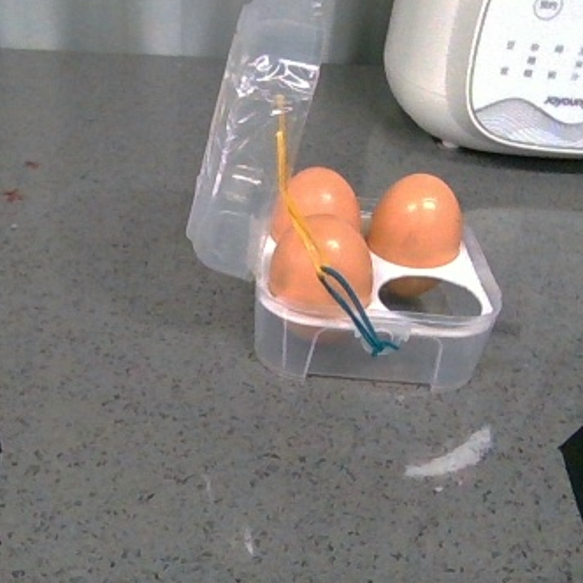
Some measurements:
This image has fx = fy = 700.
The lateral shift required before the jaws line up with the box near x=364, y=346 is 5 cm right.
Projected onto the approach axis, the distance from the fingertips to the box near x=364, y=346 comes to 14 cm.
